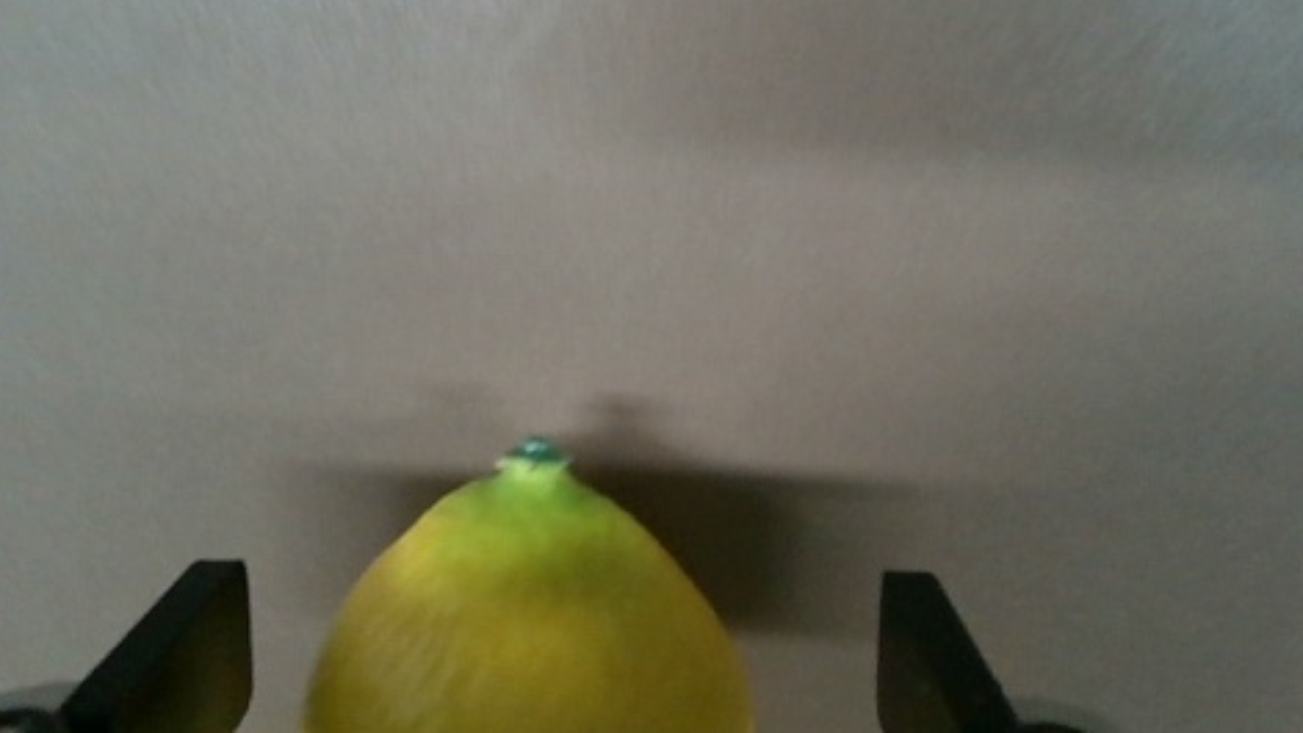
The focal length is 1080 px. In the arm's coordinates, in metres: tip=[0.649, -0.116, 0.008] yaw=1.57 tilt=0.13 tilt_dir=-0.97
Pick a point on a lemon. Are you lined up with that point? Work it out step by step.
Lemon: pixel (521, 703)
Going straight down, the gripper lands at: (566, 621)
Error right in the picture ≈ 0.002 m
Error up in the picture ≈ 0.011 m (measured in the arm's xy plane; from this camera angle, the point appears below the landing spot)
Picture right, in the arm's axes = (cos(yaw), sin(yaw)) = (cos(1.57), sin(1.57)) = (0.001, 1.000)
Picture up, in the arm's axes = (-sin(yaw), cos(yaw)) = (-1.000, 0.001)
Move = error right · picture right + error up · picture up = 0.002 · (0.001, 1.000) + 0.011 · (-1.000, 0.001) = (-0.011, 0.002) m
New position = tip + move = (0.649, -0.116) + (-0.011, 0.002) = (0.638, -0.114) m
Length of the move = √((-0.011)² + 0.002²) = 0.011 m
Lined up (within 0.02 m)? 0.011 < 0.02, so yes
